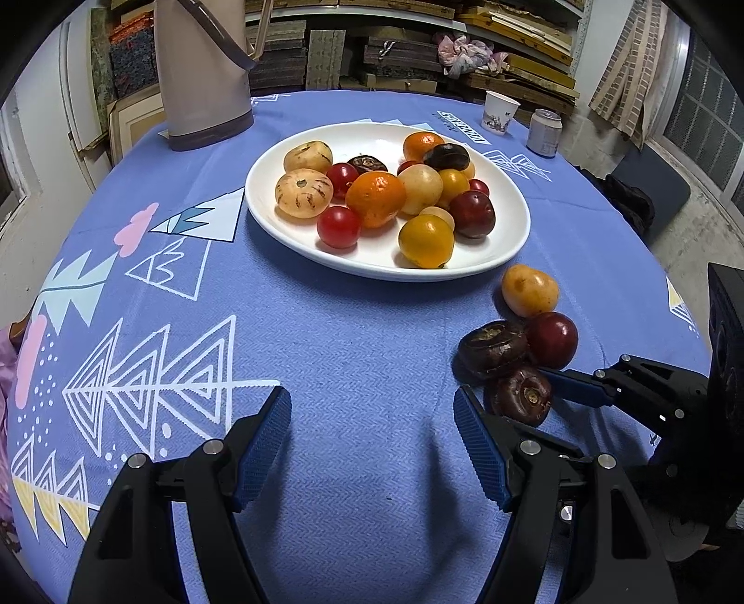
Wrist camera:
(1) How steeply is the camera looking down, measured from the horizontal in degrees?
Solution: 54
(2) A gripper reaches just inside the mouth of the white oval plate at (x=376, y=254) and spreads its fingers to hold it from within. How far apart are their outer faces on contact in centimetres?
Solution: 24.3
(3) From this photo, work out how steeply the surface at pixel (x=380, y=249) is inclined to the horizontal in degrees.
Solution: 2
